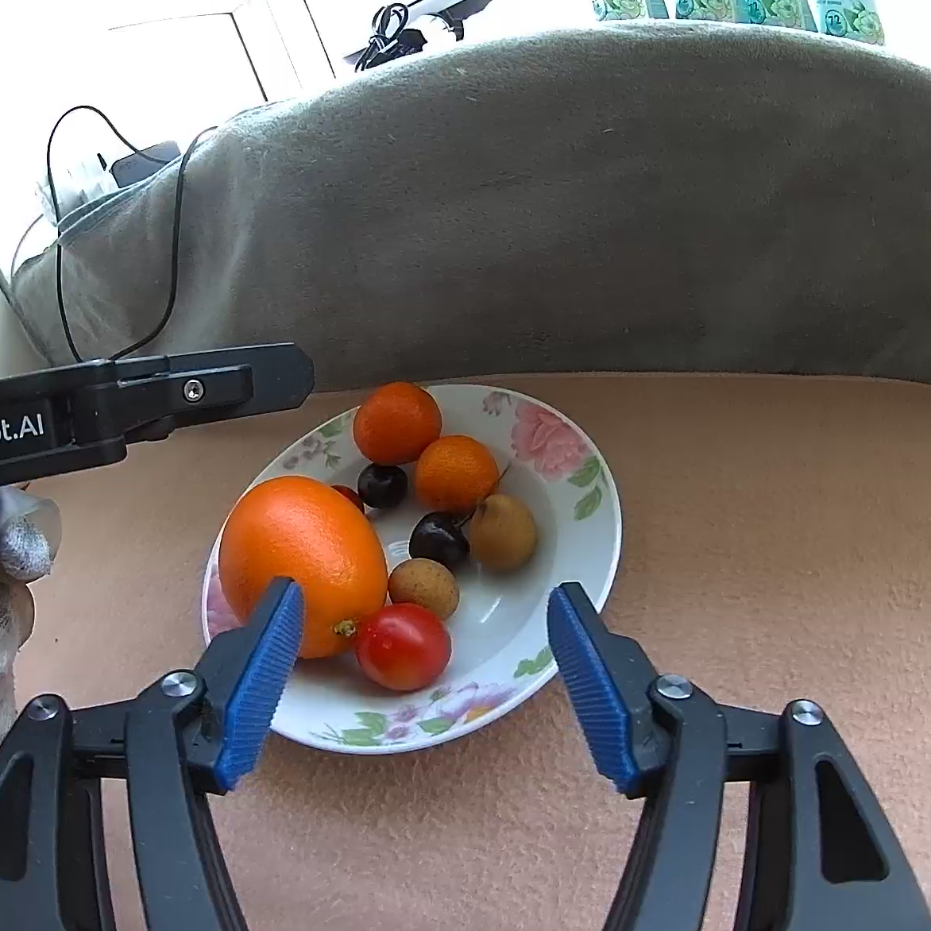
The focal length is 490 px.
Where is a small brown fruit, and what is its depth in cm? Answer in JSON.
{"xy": [419, 581], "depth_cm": 17.7}
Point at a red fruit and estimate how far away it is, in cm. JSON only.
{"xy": [402, 642], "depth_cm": 15.1}
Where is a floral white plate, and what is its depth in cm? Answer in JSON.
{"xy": [331, 710], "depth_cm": 15.3}
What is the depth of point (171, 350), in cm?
31.7
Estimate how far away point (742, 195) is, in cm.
14.8
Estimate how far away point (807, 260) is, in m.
0.154
